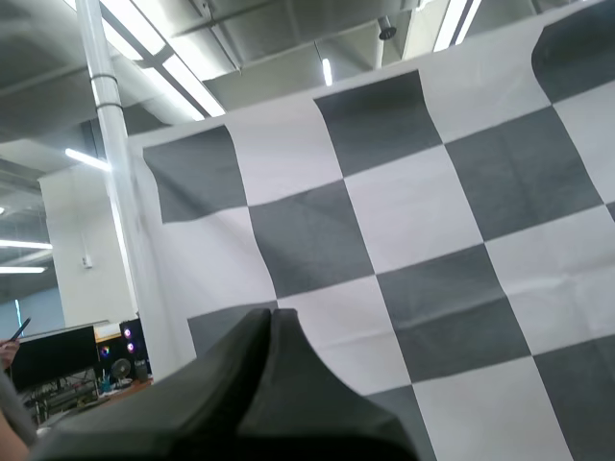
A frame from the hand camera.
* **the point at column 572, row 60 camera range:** 52.9 cm
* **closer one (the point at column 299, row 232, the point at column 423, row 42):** The point at column 299, row 232
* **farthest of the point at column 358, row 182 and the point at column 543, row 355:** The point at column 358, row 182
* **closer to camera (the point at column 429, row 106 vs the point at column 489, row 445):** The point at column 489, row 445
